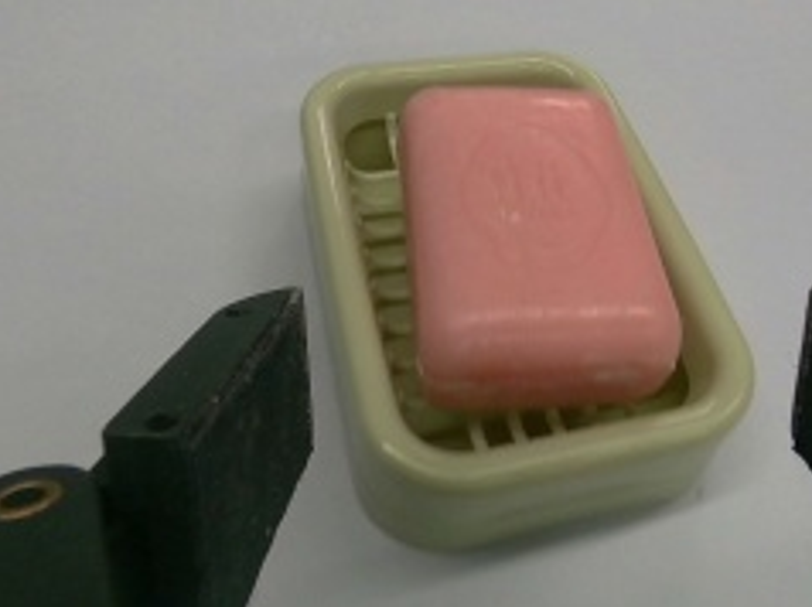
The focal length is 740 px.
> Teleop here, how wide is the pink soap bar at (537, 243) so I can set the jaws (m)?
0.051 meters wide.
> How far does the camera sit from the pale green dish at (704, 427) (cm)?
That's 14.7 centimeters.
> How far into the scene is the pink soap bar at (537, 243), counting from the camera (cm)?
15.2 centimeters or so.
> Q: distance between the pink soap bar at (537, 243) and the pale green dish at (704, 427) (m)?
approx 0.050 meters
